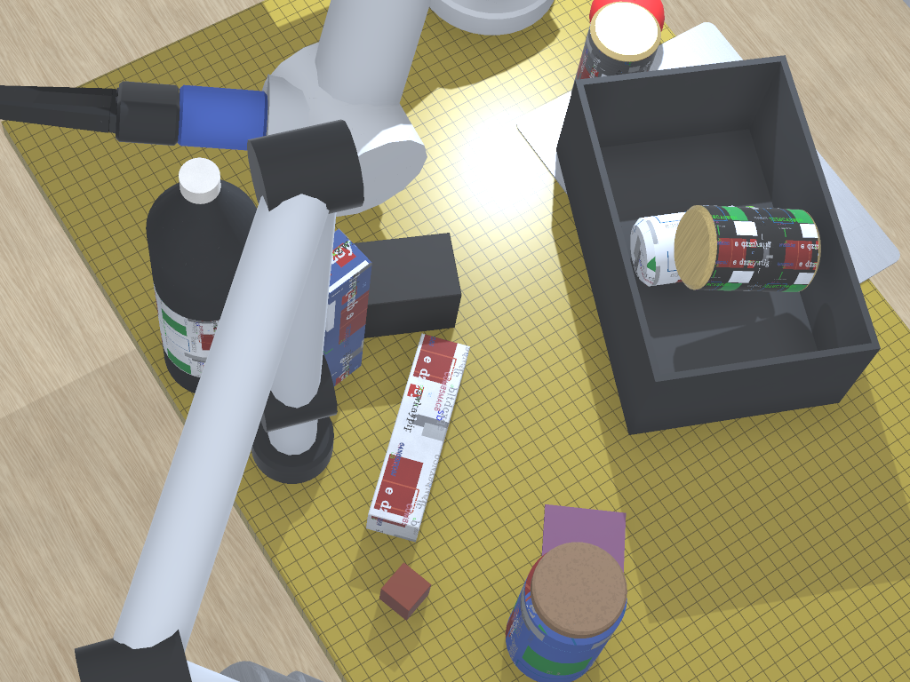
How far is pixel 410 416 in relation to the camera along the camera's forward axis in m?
1.49

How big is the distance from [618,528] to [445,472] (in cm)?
15.8

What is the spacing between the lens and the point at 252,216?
4.341 ft

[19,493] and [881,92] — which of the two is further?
[881,92]

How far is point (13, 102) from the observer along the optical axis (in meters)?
1.47

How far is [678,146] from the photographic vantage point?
166.9 centimetres

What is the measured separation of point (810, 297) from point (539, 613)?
0.46 metres

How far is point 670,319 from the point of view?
158.8cm

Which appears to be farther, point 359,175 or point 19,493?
point 19,493

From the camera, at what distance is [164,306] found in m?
1.39

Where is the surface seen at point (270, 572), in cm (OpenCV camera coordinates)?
(-24.0, 30.1, 224.2)

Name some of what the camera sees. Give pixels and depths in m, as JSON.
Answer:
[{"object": "box", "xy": [418, 438], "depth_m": 1.480}, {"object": "cube", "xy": [404, 591], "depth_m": 1.430}]

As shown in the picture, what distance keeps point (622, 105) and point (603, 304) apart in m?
0.19

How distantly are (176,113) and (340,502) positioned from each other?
363 millimetres

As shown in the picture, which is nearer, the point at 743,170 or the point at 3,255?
the point at 743,170

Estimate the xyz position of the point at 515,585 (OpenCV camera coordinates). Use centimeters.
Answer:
(5.2, 20.9, 147.2)

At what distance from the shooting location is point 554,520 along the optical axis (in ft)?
4.92

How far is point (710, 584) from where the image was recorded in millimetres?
1489
